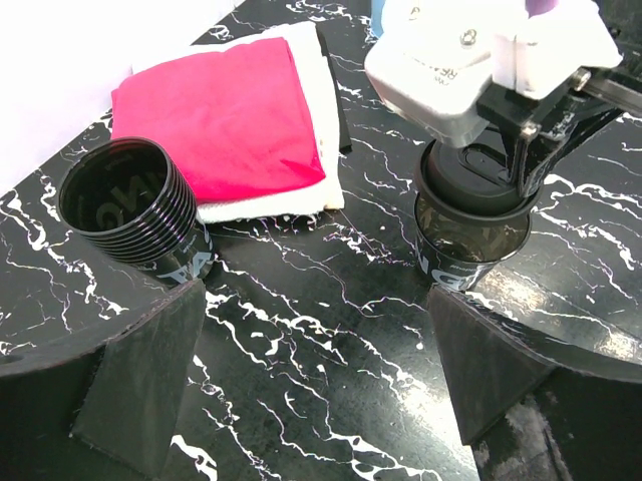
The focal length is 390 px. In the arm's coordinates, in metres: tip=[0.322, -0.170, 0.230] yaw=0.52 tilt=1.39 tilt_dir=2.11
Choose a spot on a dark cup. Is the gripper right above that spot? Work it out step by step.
Dark cup: pixel (125, 197)
Where the gripper would land: (346, 393)
Error right in the picture ≈ -0.186 m
Error up in the picture ≈ 0.150 m
Picture right, in the arm's axes = (cos(yaw), sin(yaw)) = (cos(0.52), sin(0.52)) = (0.868, 0.497)
Picture up, in the arm's axes = (-sin(yaw), cos(yaw)) = (-0.497, 0.868)
Move = error right × picture right + error up × picture up = -0.186 × (0.868, 0.497) + 0.150 × (-0.497, 0.868) = (-0.236, 0.038) m
Target = tip + move = (0.322, -0.170) + (-0.236, 0.038) = (0.086, -0.132) m
Distance to move = √((-0.236)² + 0.038²) = 0.239 m
Lined up (within 0.02 m)? 0.239 ≥ 0.02, so no
